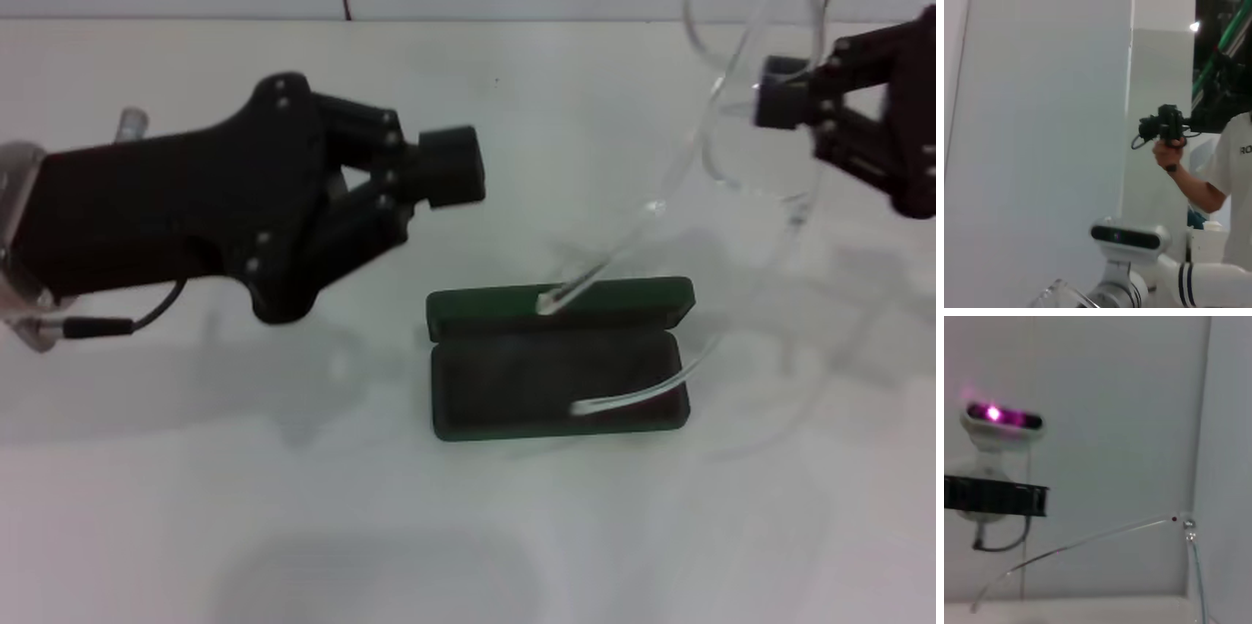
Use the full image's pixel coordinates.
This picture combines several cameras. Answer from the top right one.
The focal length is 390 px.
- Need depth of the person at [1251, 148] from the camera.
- 1108 millimeters.
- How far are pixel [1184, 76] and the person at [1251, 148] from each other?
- 768 millimeters.
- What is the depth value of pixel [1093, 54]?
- 843 millimeters.
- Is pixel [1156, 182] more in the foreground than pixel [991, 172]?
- No.
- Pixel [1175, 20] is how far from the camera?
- 1828 millimeters.
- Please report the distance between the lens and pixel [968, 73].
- 844 millimeters.
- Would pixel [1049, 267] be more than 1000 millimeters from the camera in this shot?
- No.
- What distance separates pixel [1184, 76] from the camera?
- 1798 millimeters.
